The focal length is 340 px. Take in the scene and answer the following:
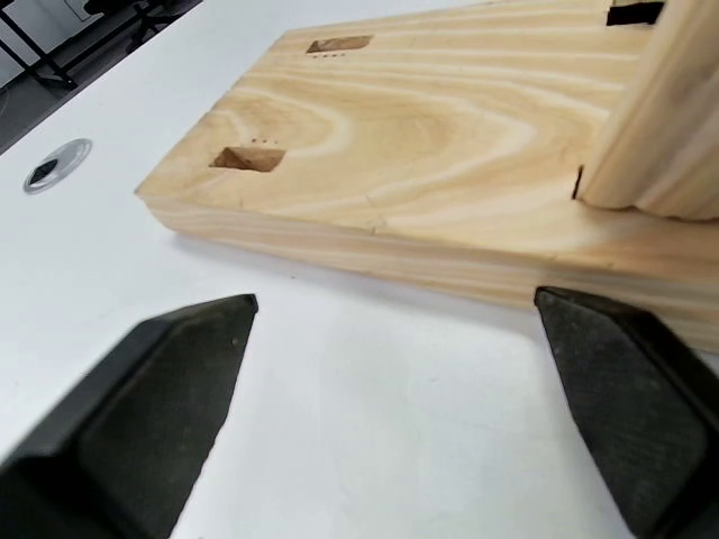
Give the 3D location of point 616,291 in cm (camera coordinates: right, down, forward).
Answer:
(6.3, 0.1, 9.0)

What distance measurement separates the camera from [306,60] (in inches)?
7.28

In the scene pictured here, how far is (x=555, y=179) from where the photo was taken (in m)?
0.102

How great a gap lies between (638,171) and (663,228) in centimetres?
1.9

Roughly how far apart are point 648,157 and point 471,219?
0.141 ft

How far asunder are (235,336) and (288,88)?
0.444 feet

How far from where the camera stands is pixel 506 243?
0.095m

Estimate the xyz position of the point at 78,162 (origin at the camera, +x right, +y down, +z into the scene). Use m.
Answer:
(-0.230, -0.096, 0.260)

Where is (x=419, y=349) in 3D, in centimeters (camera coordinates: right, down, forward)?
(1.5, 2.2, 11.6)

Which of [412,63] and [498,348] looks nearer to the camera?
[498,348]

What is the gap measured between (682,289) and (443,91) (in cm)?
11.0

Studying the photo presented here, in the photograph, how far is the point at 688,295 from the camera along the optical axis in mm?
81

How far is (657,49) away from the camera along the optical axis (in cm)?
6.0

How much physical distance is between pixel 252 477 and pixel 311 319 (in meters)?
0.056

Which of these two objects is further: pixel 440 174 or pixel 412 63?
pixel 412 63

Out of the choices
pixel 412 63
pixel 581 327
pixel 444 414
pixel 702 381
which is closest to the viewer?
pixel 702 381

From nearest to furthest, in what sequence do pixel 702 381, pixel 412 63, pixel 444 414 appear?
pixel 702 381, pixel 444 414, pixel 412 63

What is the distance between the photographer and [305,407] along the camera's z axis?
11.6 centimetres

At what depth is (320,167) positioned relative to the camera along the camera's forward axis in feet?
0.403

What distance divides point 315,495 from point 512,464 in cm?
5.8

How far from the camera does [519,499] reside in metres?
0.089

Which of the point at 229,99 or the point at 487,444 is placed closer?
the point at 487,444

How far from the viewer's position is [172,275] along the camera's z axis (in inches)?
6.63
